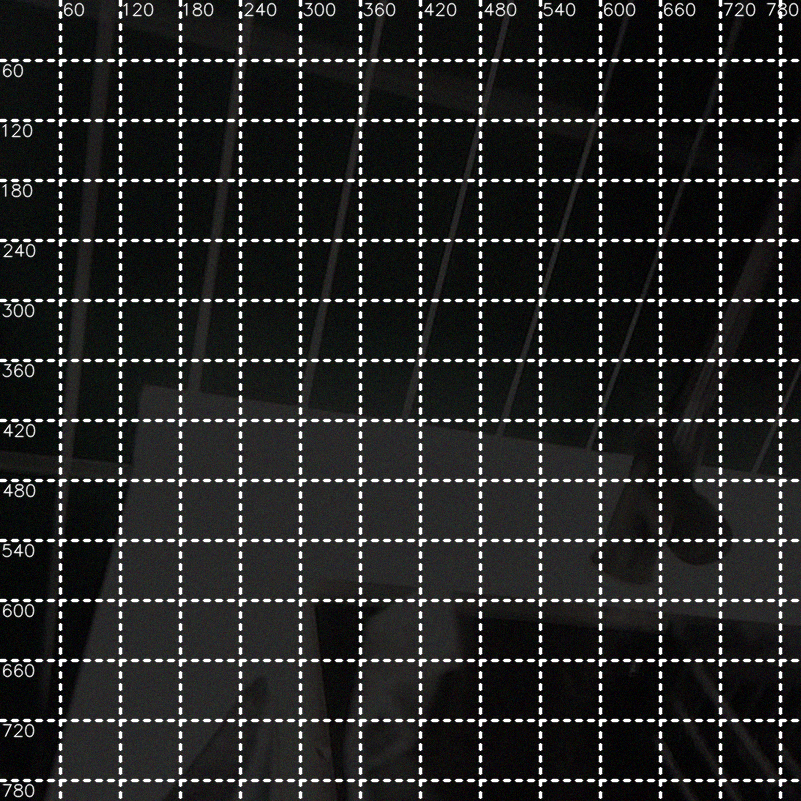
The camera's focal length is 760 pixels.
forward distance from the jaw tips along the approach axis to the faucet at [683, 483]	31 cm
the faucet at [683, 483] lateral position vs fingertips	Right 18 cm
